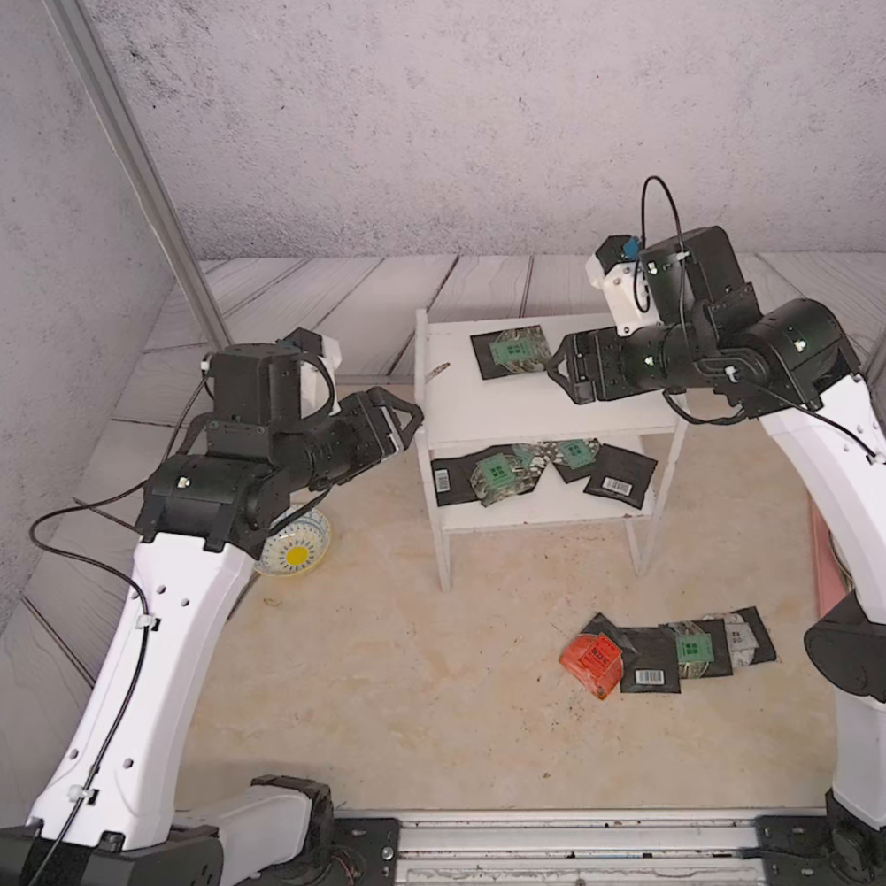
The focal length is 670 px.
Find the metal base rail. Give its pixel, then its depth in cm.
(348, 869), 73.1 cm
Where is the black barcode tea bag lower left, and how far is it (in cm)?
(450, 478), 89.1 cm
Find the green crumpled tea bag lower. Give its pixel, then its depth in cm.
(513, 472), 88.7 cm
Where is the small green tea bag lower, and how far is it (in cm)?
(574, 459), 90.8 cm
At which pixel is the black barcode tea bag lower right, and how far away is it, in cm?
(615, 474), 89.2 cm
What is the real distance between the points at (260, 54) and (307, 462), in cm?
60.9
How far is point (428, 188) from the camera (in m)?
1.002
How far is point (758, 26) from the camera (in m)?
0.839
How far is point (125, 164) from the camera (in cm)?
92.4
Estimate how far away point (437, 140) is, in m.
0.943
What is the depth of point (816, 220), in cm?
103.9
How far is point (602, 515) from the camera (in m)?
0.854
